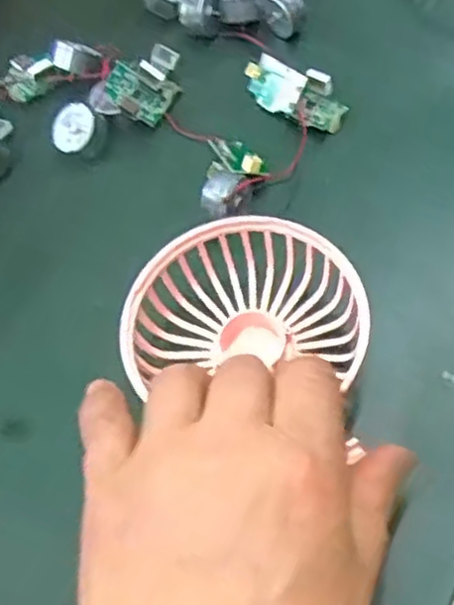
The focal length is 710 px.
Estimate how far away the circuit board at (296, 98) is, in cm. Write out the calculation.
Endpoints: (244, 72), (348, 111)
Real span ≈ 5.5 cm
Apparent span = √((348 − 244)² + (111 − 72)²) = 111 px
Depth = focal length × real span ÷ apparent span = 710 × 5.5 ÷ 111 = 35.2 cm
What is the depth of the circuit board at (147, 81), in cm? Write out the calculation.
Endpoints: (154, 45), (154, 128)
Real span ≈ 4.2 cm
Apparent span = 128 − 45 = 83 px
Depth = focal length × real span ÷ apparent span = 710 × 4.2 ÷ 83 = 35.9 cm
